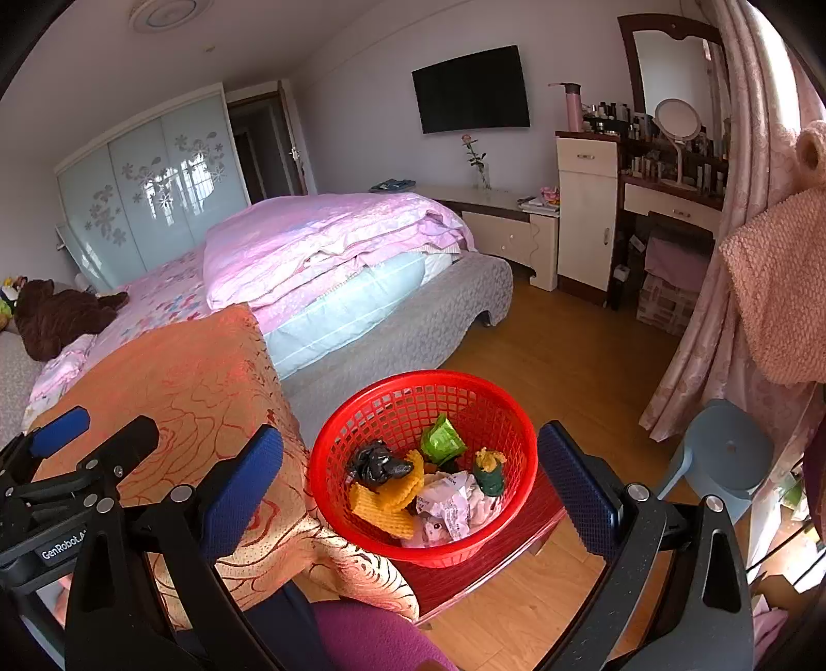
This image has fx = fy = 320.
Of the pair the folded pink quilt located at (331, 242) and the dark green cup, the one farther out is the folded pink quilt.
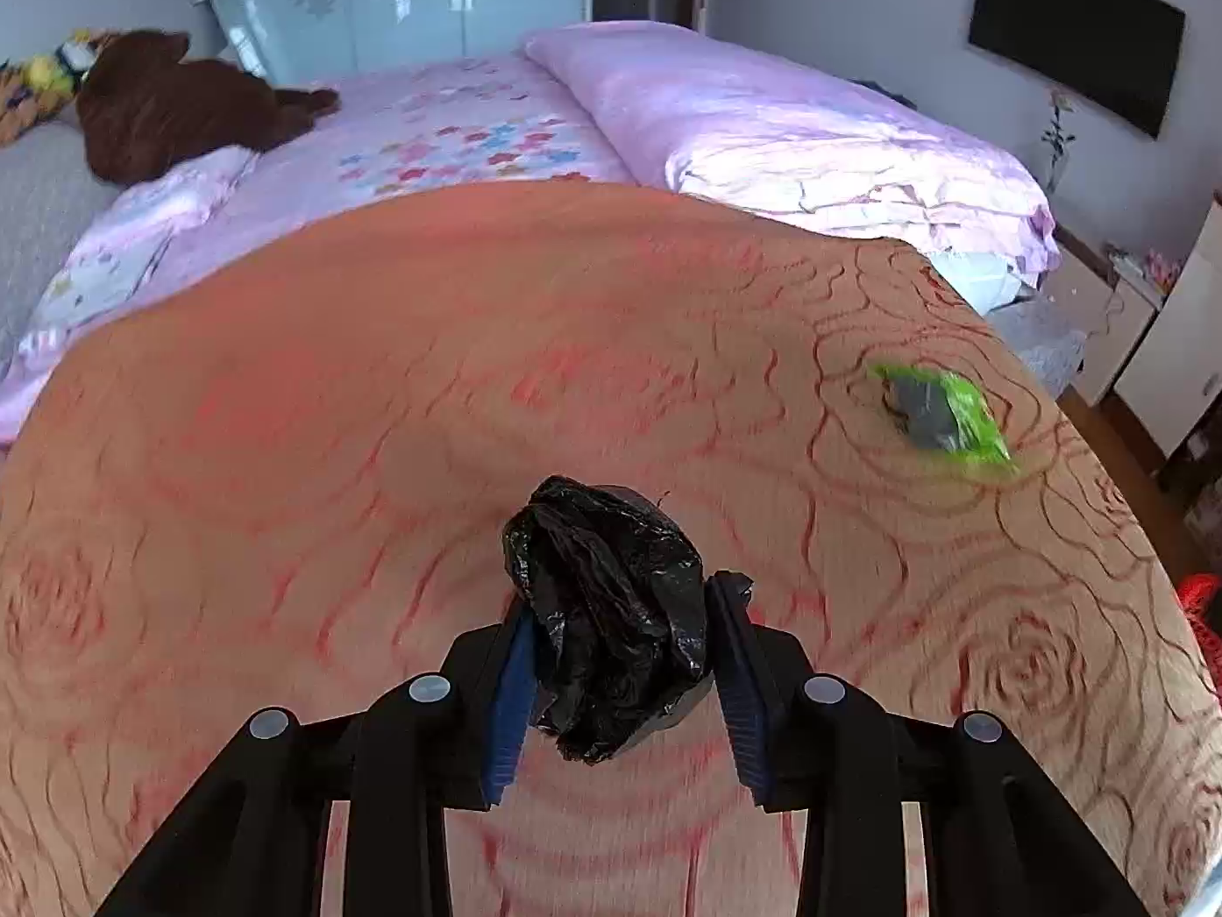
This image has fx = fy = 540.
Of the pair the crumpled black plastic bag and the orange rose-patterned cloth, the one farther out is the orange rose-patterned cloth.
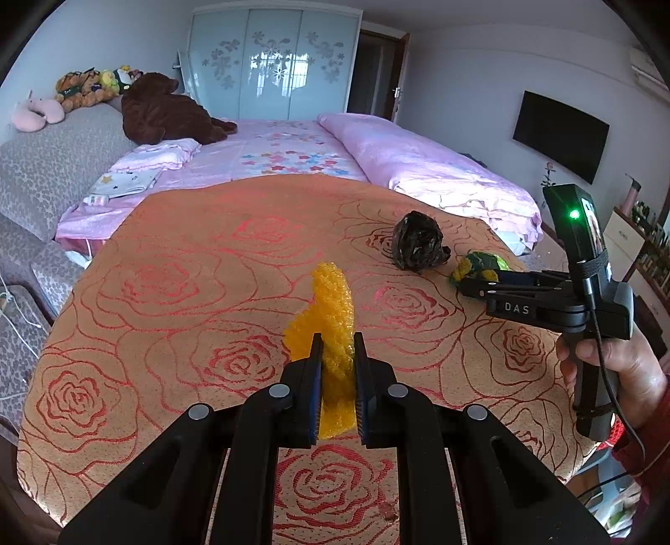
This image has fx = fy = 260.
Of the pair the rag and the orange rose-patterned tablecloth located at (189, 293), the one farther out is the rag.
